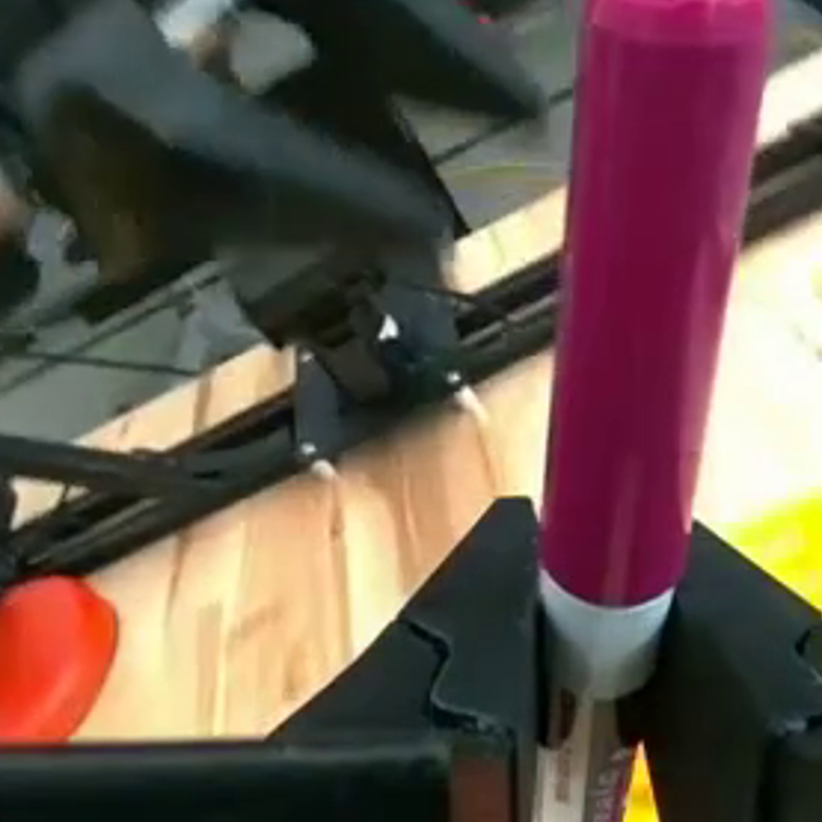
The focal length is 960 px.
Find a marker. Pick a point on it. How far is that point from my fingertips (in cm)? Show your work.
Where the fingertips would meet: at (587, 530), depth ~ 10.9 cm
Marker: at (678, 13), depth ~ 5.2 cm
Forward = object depth - fingertip depth = 5.2 - 10.9 = -5.7 cm
Right of the fingertips ~ -0.1 cm
Down from the fingertips ~ -3.8 cm
Total distance = sqrt(forward**2 + right**2 + down**2) = sqrt((-5.7)**2 + (-0.1)**2 + (-3.8)**2) = 6.9 cm
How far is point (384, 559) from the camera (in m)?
0.554
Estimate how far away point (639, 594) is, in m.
0.077
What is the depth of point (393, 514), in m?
0.578
